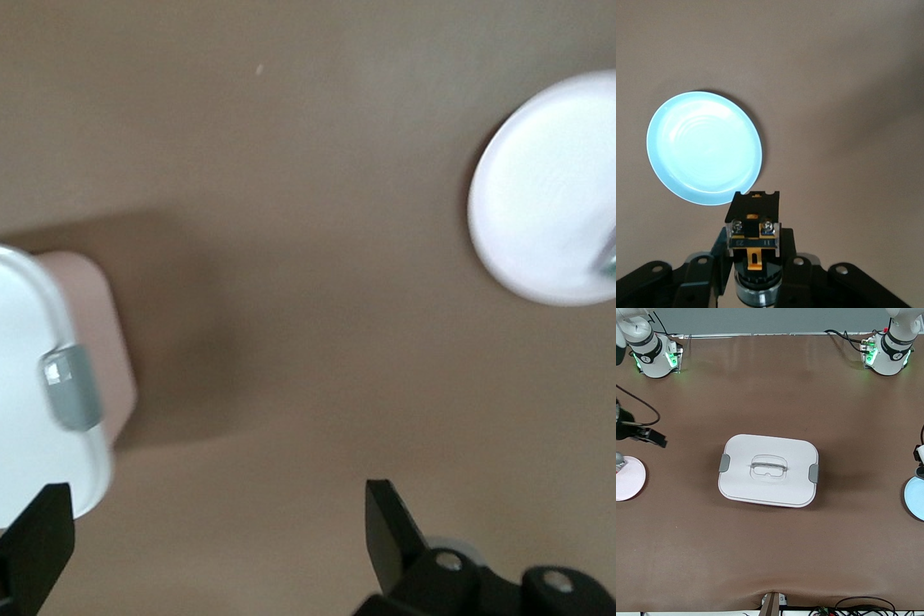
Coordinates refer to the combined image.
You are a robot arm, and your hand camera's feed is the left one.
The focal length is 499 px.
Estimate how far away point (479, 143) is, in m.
0.43
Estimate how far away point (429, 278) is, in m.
0.47
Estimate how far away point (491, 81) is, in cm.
41.9
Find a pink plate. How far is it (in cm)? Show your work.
Location: (556, 192)
Opposite edges: (563, 81), (563, 304)
Size in pixels = 304 - 81 = 223 px
Physical size: about 18.9 cm
Depth = focal length * physical size / size in pixels = 499 * 18.9 / 223 = 42.3 cm
